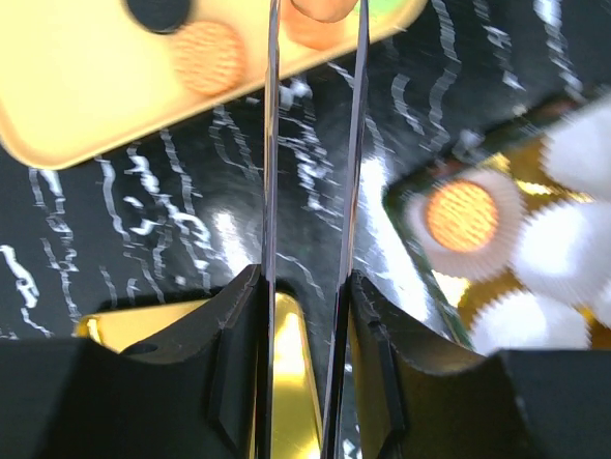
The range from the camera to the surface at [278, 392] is 12.8 inches.
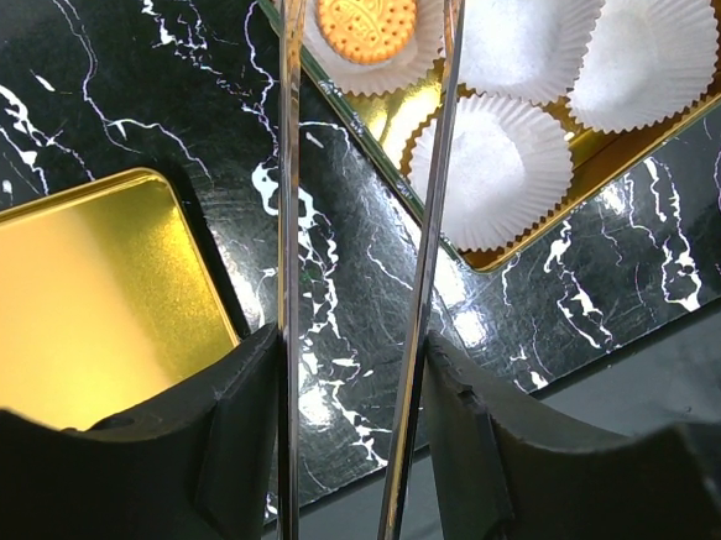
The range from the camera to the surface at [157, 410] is 3.2 inches.
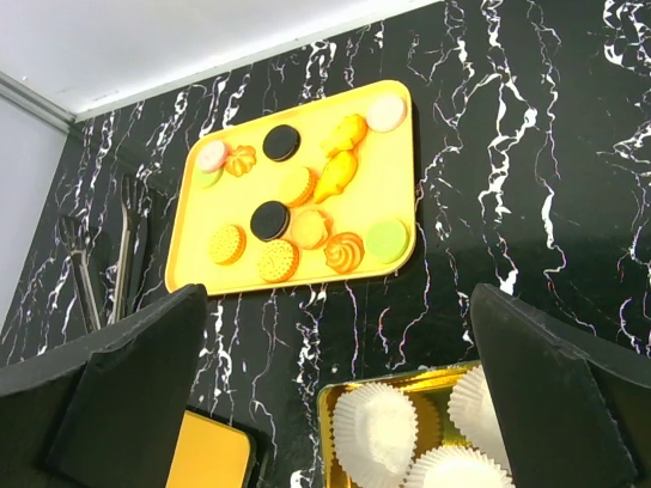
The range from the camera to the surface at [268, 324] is 18.9 inches.
